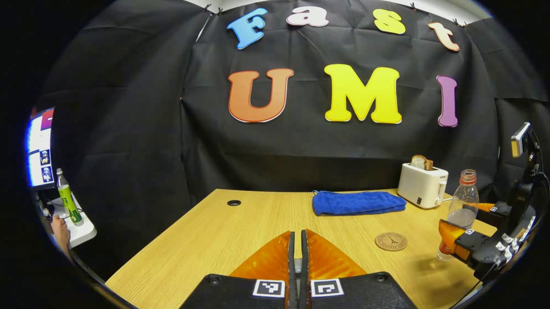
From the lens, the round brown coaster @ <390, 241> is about 12.5 inches away.
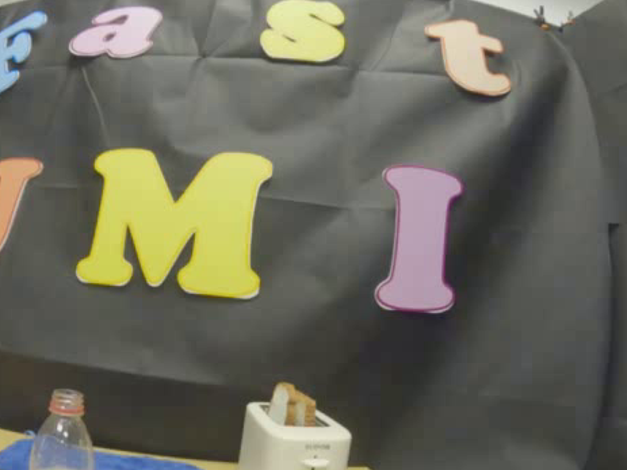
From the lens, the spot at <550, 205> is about 32.4 inches away.
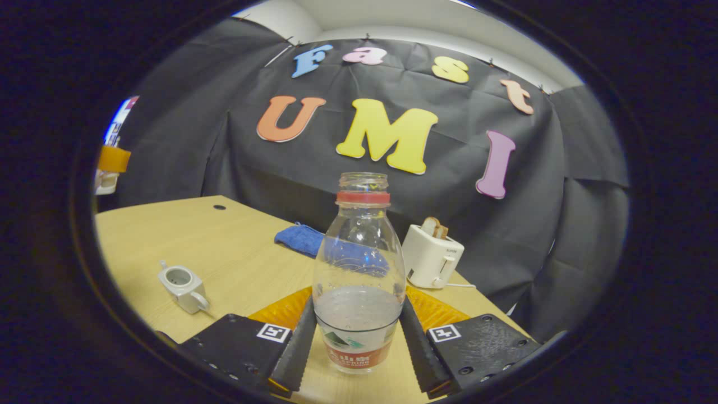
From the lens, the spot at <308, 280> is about 13.2 inches away.
